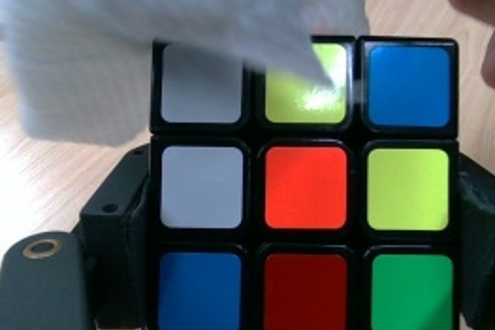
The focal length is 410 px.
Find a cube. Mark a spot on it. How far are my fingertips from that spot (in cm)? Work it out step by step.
Where the fingertips would meet: pixel (284, 171), depth ≈ 11.2 cm
Cube: pixel (303, 187), depth ≈ 8.2 cm
Forward = object depth - fingertip depth = 8.2 - 11.2 = -3.0 cm
Right of the fingertips ≈ 0.1 cm
Down from the fingertips ≈ 0.3 cm
Straight-line distance = sqrt(forward^2 + right^2 + down^2) = sqrt((-3.0)^2 + 0.1^2 + 0.3^2) = 3.0 cm
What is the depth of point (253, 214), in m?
0.082
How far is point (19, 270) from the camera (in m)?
0.065
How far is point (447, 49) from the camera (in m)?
0.082
